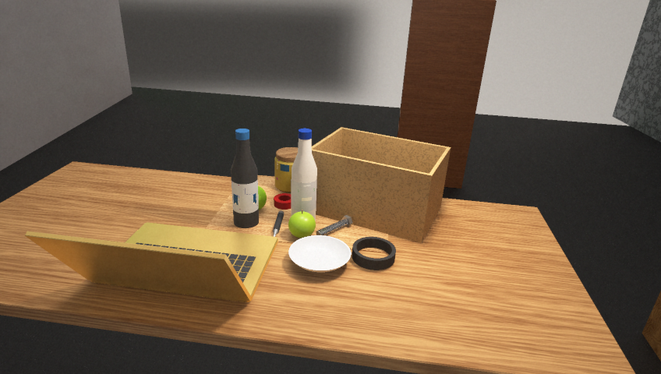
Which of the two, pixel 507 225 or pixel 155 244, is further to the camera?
pixel 507 225

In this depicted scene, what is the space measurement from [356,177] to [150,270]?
491mm

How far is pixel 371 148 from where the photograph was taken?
47.74 inches

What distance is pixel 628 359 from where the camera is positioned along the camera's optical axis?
1.97m

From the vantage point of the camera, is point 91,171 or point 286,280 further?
point 91,171

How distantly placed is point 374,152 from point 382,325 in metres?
0.54

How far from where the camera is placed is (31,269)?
89.0 centimetres

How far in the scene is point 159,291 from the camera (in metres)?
0.84

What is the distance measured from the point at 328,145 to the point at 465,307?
0.53m

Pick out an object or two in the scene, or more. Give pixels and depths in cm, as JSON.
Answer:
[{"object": "marker", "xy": [277, 223], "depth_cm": 105.9}, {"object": "bowl", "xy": [319, 253], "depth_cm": 97.2}, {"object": "bottle", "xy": [304, 176], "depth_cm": 102.3}]

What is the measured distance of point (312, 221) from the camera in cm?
101.5

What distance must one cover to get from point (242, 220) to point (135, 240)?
0.767 ft

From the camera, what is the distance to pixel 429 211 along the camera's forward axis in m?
1.04

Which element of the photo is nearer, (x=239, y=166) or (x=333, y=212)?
(x=239, y=166)

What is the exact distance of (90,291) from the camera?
83.7cm

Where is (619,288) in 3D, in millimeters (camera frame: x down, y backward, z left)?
(549, -2428, -1557)

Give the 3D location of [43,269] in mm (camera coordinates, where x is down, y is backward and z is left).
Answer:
(164, -889, 567)

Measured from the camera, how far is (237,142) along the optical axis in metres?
0.99
